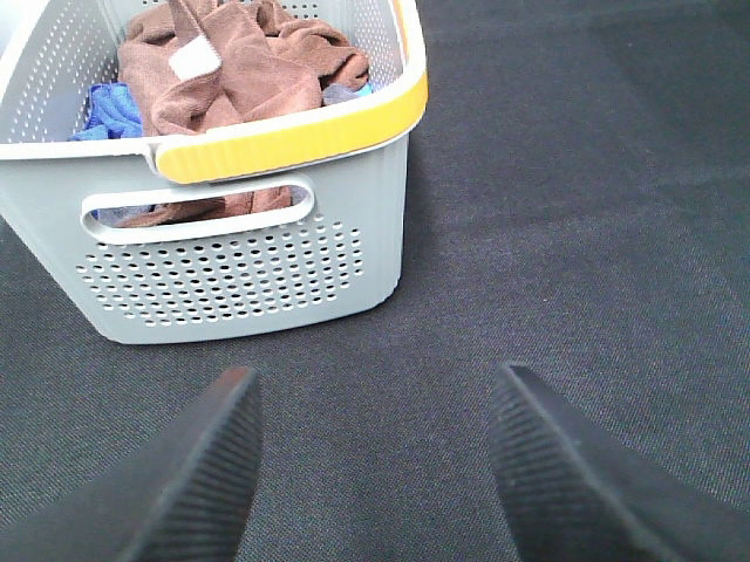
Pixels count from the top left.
Tell me if the small white tag at (192, 55) is further right than the fingers.

nope

How far does the TCP still need to travel forward to reach the level of the grey perforated basket at (234, 274)?

about 23.3 centimeters

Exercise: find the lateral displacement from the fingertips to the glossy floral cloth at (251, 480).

I don't see a glossy floral cloth.

